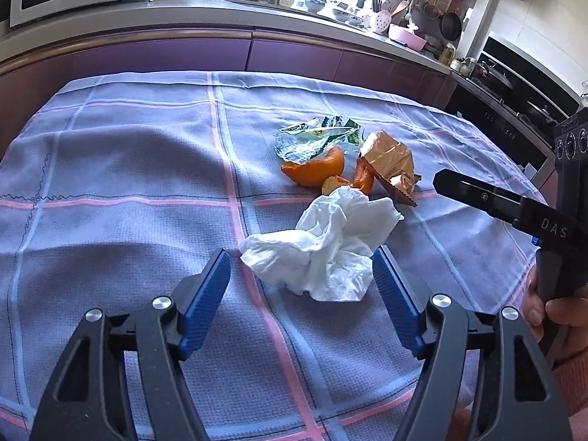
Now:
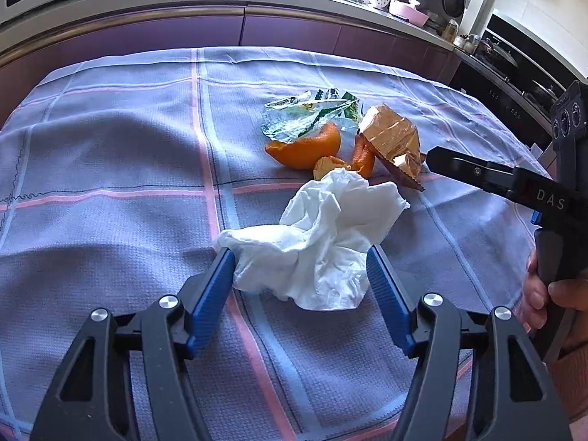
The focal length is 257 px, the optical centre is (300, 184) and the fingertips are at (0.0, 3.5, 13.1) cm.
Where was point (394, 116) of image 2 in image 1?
[391, 141]
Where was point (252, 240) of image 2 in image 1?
[277, 241]
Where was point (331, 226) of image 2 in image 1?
[338, 233]
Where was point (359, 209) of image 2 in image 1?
[361, 220]
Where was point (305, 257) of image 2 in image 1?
[316, 259]
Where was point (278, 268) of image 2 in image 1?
[294, 266]
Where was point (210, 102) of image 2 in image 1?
[228, 124]
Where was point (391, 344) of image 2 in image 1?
[391, 335]
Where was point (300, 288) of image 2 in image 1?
[314, 283]
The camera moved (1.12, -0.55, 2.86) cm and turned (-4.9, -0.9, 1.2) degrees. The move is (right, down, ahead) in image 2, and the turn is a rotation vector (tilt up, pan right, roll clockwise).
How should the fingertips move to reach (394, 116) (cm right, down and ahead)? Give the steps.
In image 1: (391, 141)
Lens distortion: small
Corrected for the turn = (391, 141) rotated by (4.9, 0.9, -1.2) degrees = (396, 116)
Disparity in x = 396 - 394 = 2 px, too small to triangulate
Depth by eye ≈ 22.2 cm
Right of the camera ≈ 8.7 cm
Down from the camera ≈ -6.4 cm
Offset = (right, down, depth) - fingertips = (8.7, -6.4, 22.2) - (0.0, 3.5, 13.1) = (8.7, -9.9, 9.1) cm
Between the fingers? no
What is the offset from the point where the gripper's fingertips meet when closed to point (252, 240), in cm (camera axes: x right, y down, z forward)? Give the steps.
In image 1: (277, 241)
Lens distortion: small
Corrected for the turn = (277, 241) rotated by (4.9, 0.9, -1.2) degrees = (282, 219)
Disparity in x = 282 - 252 = 30 px
Pixels from centre = 282 - 300 = -18 px
Depth = (focal length · move right - pixels from centre · move ahead) / disparity = (257 · 1.12 - (-18) · 2.86) / 30 = (287.84 - (-51.48)) / 30 = 339.32 / 30 = 11.3 cm
Right of the camera = (x - centre x) · depth / focal length = (252 - 300) · 11.3 / 257 = -2.1 cm
Down from the camera = (y - centre y) · depth / focal length = (240 - 184) · 11.3 / 257 = 2.5 cm
Offset = (right, down, depth) - fingertips = (-2.1, 2.5, 11.3) - (0.0, 3.5, 13.1) = (-2.1, -1.0, -1.8) cm
Between the fingers? maybe
